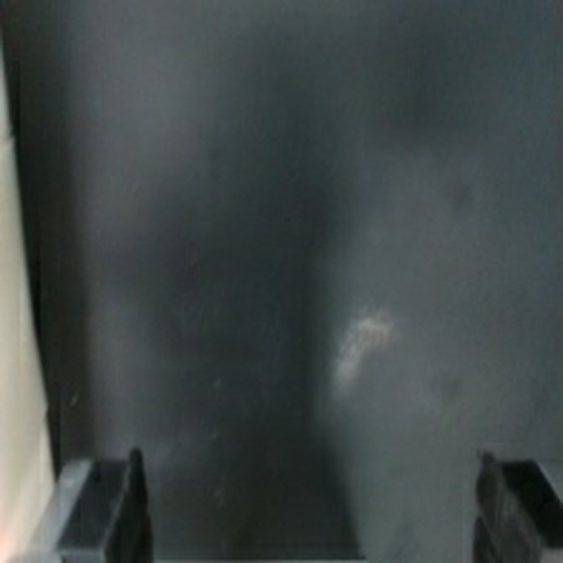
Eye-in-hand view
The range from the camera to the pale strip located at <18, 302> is 11 cm.
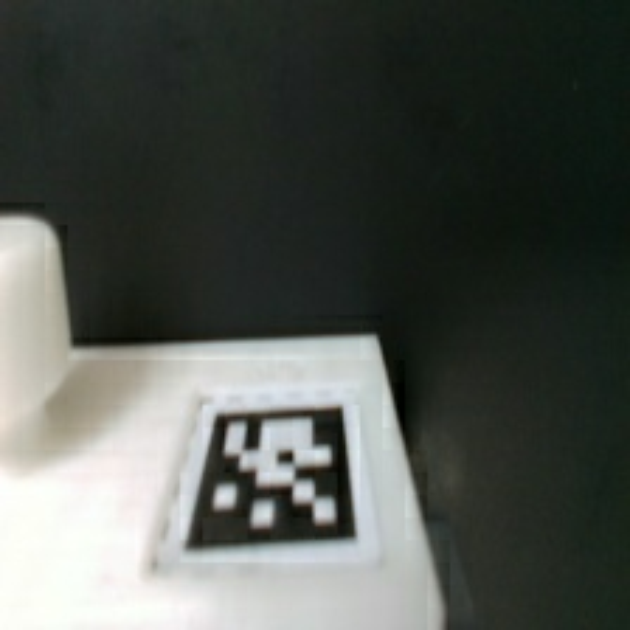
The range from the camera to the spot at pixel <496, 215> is 8 cm.
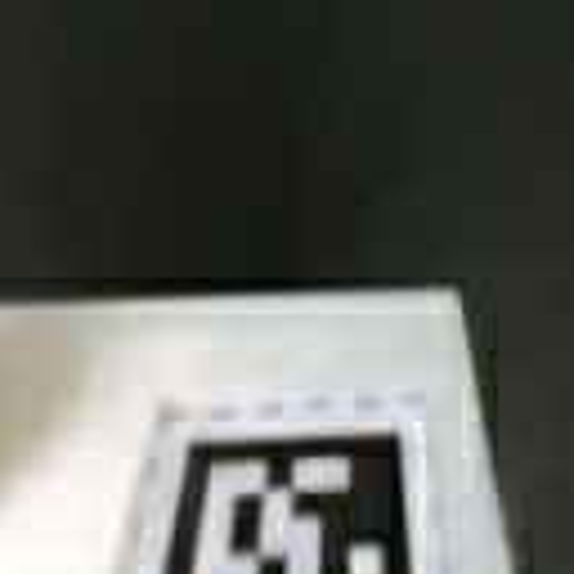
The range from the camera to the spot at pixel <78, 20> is 14 cm.
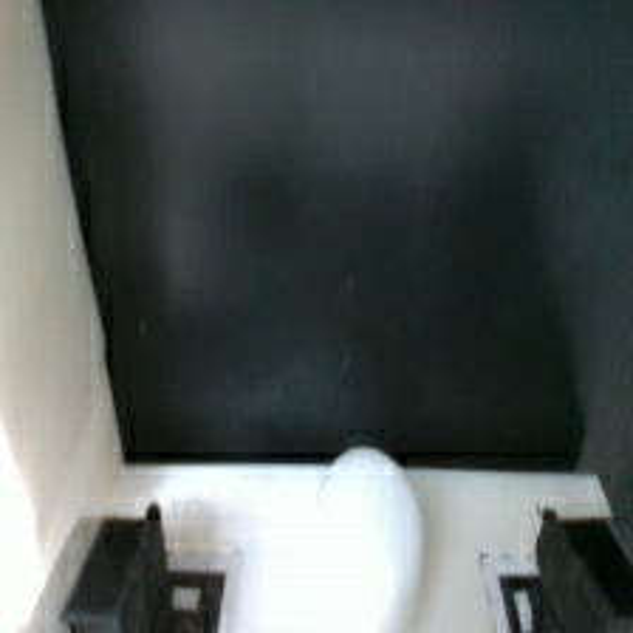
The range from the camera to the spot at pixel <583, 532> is 8 cm.
